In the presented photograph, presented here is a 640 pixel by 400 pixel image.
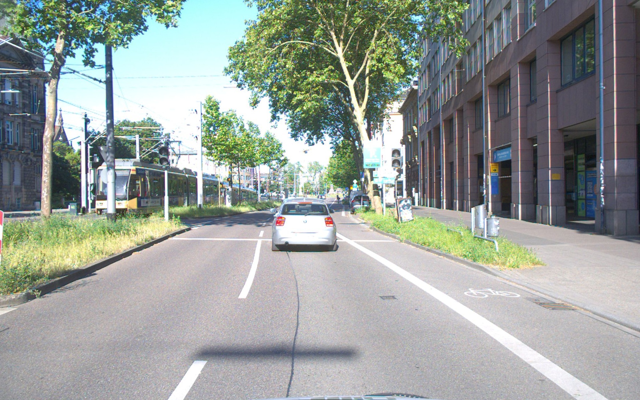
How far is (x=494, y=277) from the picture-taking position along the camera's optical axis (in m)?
10.4

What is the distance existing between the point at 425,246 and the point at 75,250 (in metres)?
9.12

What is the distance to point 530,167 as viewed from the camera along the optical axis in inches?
1005

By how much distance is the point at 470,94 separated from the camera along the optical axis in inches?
1425

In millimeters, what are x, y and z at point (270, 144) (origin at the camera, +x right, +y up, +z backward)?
(-6881, 6244, -67220)

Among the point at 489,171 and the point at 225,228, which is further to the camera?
the point at 489,171

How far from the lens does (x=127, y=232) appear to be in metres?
15.1

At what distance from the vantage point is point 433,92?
52328 mm

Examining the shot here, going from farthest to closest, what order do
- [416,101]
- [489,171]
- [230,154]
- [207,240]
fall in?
1. [416,101]
2. [230,154]
3. [489,171]
4. [207,240]

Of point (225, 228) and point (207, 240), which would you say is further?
point (225, 228)

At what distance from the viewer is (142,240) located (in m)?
15.2

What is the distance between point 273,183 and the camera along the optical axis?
7591 cm

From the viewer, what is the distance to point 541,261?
35.6 feet

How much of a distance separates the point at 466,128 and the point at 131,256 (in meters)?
29.0

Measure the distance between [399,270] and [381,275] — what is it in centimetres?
83

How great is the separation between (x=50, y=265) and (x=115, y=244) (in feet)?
12.4

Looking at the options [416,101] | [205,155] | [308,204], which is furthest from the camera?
[416,101]

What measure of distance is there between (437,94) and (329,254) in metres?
39.7

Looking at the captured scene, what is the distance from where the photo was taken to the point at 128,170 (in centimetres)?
3108

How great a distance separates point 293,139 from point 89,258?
4675cm

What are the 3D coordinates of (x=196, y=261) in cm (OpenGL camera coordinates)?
(-295, -141, -1236)

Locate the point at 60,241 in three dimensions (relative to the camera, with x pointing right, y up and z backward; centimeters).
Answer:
(-655, -105, -1329)

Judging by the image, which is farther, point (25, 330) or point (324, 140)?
point (324, 140)
